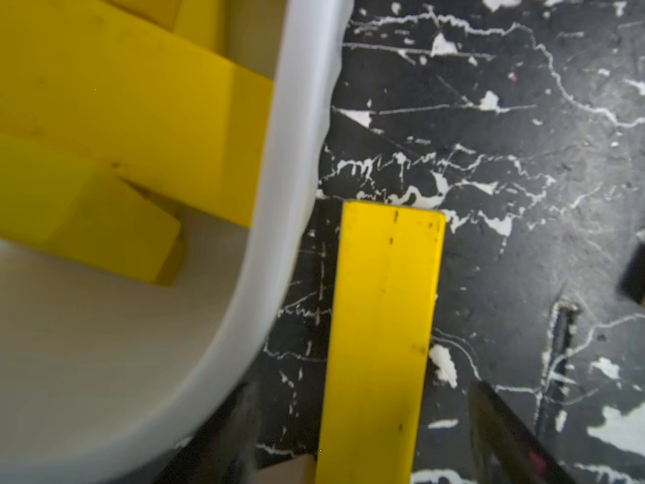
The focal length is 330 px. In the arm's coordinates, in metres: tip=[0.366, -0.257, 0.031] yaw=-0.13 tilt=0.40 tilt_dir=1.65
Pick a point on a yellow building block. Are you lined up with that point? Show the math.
Yellow building block: pixel (384, 344)
Spot straight below the gripper: (367, 391)
Offset right in the image: about 0.005 m
Offset up in the image: about 0.014 m
Image right, in the arm's axes = (cos(yaw), sin(yaw)) = (cos(-0.13), sin(-0.13)) = (0.992, -0.130)
Image up, in the arm's axes = (-sin(yaw), cos(yaw)) = (0.130, 0.992)
Move = offset right * image right + offset up * image up = 0.005 * (0.992, -0.130) + 0.014 * (0.130, 0.992) = (0.007, 0.013) m
New position = tip + move = (0.366, -0.257) + (0.007, 0.013) = (0.373, -0.244) m
Distance to move = sqrt(0.007^2 + 0.013^2) = 0.015 m
Lined up (within 0.02 m)? 0.015 < 0.02, so yes
